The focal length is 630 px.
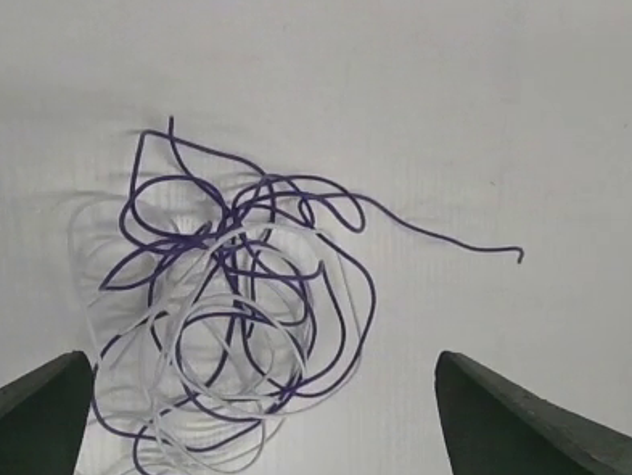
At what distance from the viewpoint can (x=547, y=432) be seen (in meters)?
0.094

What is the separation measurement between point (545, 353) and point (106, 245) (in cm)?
25.0

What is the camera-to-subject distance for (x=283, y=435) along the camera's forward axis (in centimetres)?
29.7

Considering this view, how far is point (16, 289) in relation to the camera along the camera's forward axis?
0.796 ft

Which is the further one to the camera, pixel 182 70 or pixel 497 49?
pixel 497 49

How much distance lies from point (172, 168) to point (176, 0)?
0.223 feet

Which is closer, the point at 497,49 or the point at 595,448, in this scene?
the point at 595,448

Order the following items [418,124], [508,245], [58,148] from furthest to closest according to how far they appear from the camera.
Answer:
1. [508,245]
2. [418,124]
3. [58,148]

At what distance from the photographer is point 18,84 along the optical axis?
0.788 feet

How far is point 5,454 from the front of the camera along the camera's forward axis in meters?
0.097

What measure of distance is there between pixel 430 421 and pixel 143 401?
6.03 inches

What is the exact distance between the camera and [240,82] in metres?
0.278

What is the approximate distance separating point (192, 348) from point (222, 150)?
8.8 centimetres

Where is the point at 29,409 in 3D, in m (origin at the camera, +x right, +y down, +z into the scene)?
(-0.052, 0.031, 0.108)

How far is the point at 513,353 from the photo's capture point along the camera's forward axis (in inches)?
13.91

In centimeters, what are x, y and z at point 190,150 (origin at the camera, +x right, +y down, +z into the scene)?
(-5.4, -3.7, 27.0)

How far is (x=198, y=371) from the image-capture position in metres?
0.277

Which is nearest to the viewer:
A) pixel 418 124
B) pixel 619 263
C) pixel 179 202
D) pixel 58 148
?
pixel 58 148

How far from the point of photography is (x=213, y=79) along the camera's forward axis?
273mm

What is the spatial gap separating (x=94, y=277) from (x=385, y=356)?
14.8cm

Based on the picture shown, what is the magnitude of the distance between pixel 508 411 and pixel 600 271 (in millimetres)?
301

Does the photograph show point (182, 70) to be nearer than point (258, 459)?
Yes

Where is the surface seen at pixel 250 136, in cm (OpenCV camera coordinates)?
(-2.9, -4.4, 28.1)
